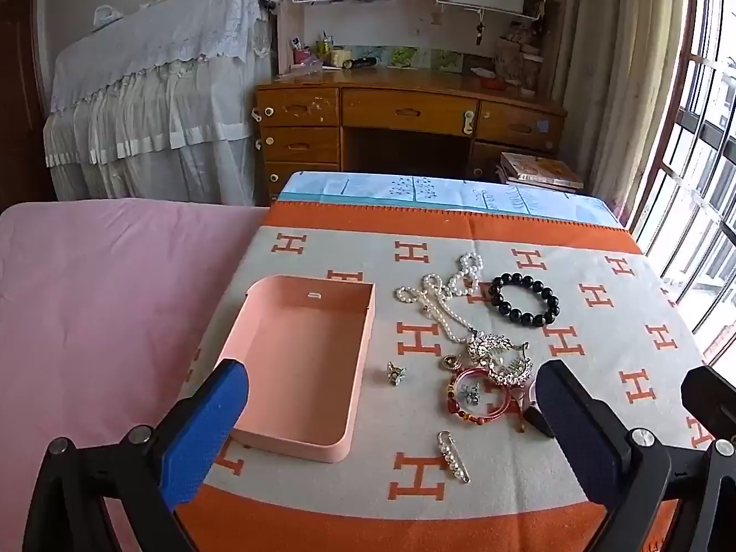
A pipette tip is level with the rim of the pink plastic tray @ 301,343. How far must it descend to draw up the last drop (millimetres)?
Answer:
42mm
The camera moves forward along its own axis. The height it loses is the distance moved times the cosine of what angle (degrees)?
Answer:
47°
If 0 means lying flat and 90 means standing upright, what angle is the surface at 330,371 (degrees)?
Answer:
1°
